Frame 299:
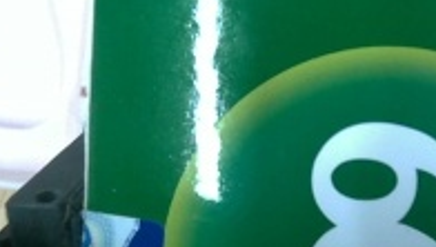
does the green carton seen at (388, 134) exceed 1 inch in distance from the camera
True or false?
True

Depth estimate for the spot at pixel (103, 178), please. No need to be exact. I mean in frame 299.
3 inches

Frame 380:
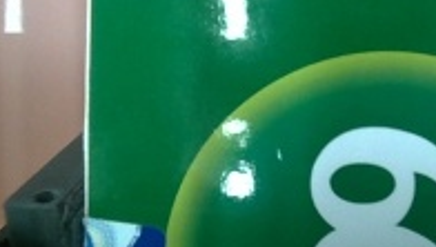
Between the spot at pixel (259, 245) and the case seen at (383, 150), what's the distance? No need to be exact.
1 inch

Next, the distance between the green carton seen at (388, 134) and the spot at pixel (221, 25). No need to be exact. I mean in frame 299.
1 inch

